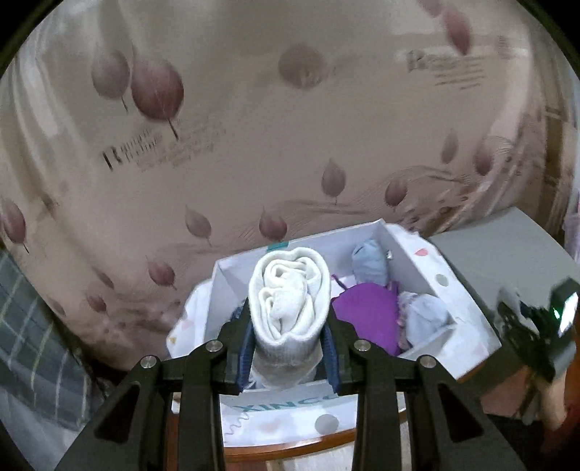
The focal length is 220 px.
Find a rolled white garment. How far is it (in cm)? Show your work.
Pixel: (288, 308)
Opposite edges: (251, 318), (326, 318)
Size in pixels = 326 − 251 = 75 px
Physical size ≈ 3.5 cm
Depth = focal length × physical size ÷ size in pixels = 220 × 3.5 ÷ 75 = 10.3 cm
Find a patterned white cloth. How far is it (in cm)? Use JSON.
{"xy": [326, 422], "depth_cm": 22.8}
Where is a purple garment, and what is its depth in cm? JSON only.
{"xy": [370, 315], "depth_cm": 23.5}
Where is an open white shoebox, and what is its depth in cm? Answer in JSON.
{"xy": [431, 268], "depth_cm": 38.6}
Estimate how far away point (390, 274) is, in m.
0.378
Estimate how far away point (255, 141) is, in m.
0.353
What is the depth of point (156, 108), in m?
0.271
